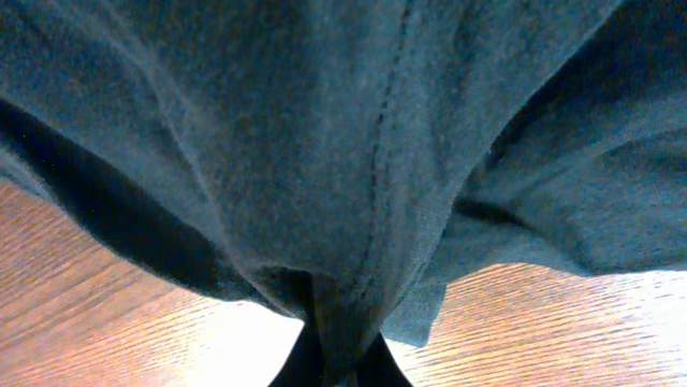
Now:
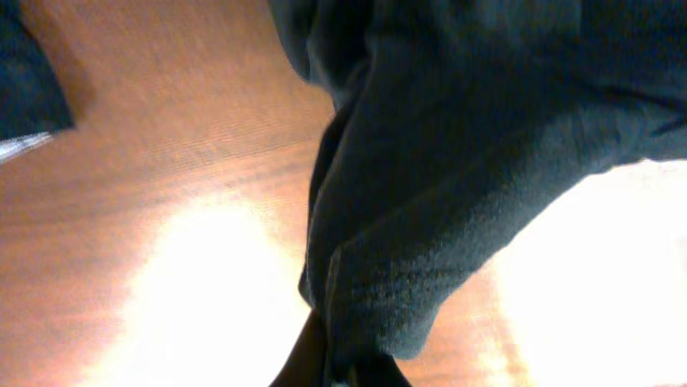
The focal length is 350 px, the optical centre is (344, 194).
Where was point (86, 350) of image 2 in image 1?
out of view
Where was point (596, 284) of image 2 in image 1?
out of view
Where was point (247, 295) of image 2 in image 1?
out of view
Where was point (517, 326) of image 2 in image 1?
out of view
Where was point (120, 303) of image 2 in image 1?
out of view
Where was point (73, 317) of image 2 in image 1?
out of view
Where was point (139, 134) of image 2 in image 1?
out of view
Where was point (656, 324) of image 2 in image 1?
out of view
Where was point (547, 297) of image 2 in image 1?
out of view
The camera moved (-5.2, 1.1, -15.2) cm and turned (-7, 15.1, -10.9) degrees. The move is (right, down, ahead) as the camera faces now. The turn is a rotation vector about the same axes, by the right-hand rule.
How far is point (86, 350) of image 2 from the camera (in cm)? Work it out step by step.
In image 1: out of view, so can't triangulate
Depth by eye ≈ 37.7 cm
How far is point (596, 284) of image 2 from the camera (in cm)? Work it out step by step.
In image 1: out of view, so can't triangulate
Depth by eye ≈ 30.1 cm
